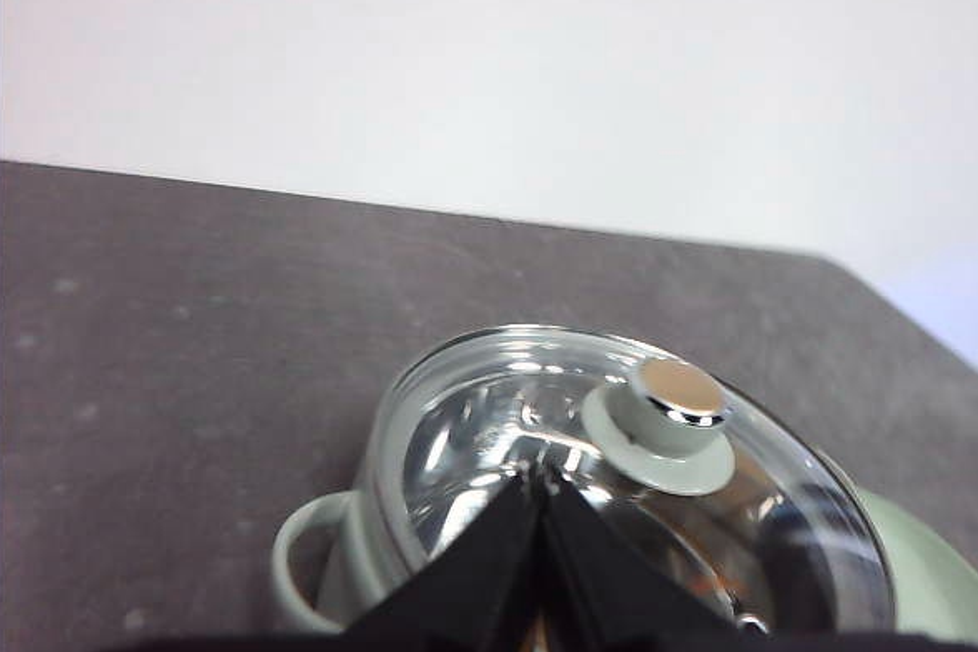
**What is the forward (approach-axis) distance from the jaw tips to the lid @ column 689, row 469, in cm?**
15.2 centimeters.

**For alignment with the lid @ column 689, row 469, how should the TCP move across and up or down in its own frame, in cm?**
Right by 6.1 centimeters and down by 8.5 centimeters.

